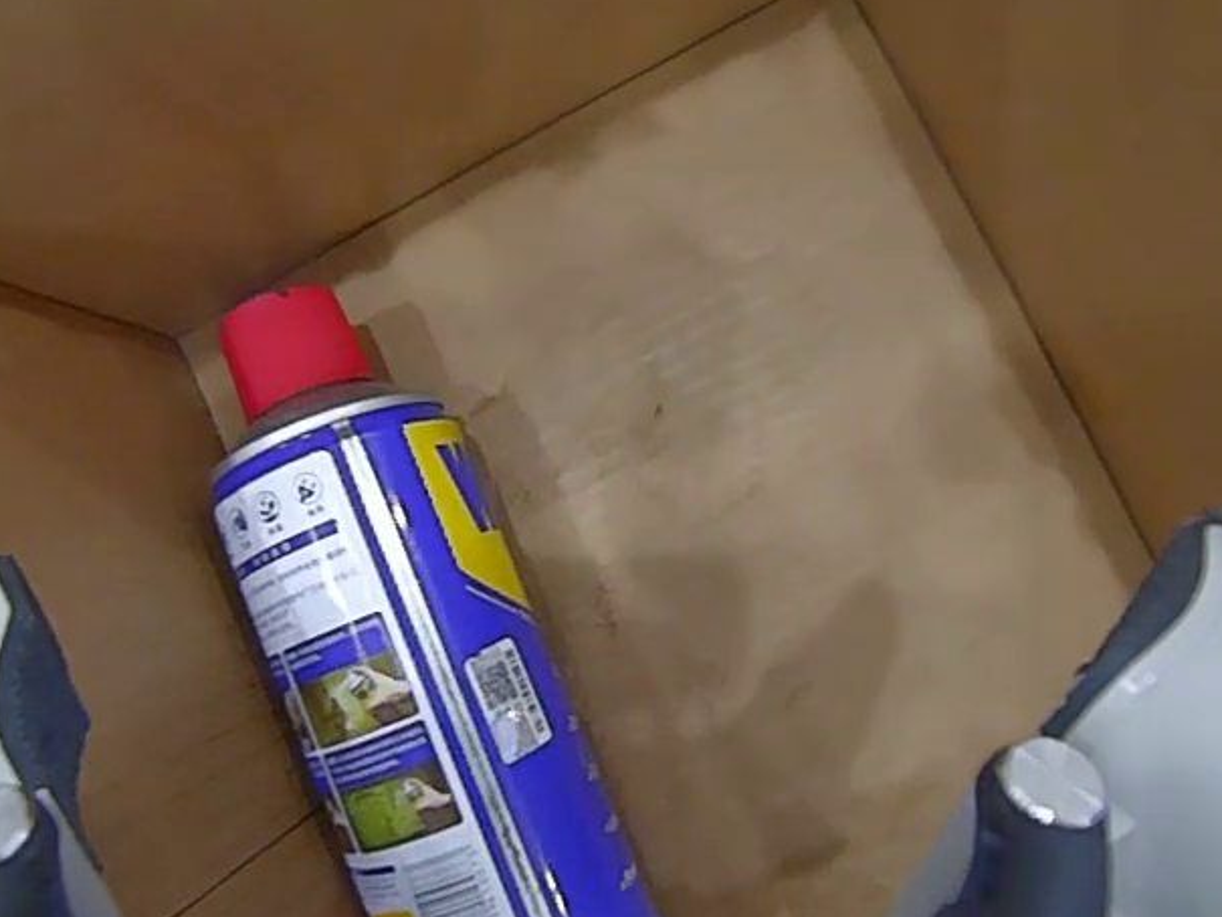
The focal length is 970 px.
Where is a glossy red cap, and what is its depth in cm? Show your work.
Position in the image: (289, 352)
Edges: (229, 368), (353, 324)
Span in pixels = √((353 − 229)² + (368 − 324)²) = 132 px
Physical span ≈ 3.2 cm
Distance from the camera = focal length × physical span / span in pixels = 970 × 3.2 / 132 = 23.5 cm
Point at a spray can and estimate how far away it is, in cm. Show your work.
Position in the image: (441, 720)
Edges: (294, 740), (544, 641)
Span in pixels = √((544 − 294)² + (740 − 641)²) = 269 px
Physical span ≈ 6.2 cm
Distance from the camera = focal length × physical span / span in pixels = 970 × 6.2 / 269 = 22.4 cm
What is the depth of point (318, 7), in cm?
17.9
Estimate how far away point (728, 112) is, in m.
0.264
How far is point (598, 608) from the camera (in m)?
0.270
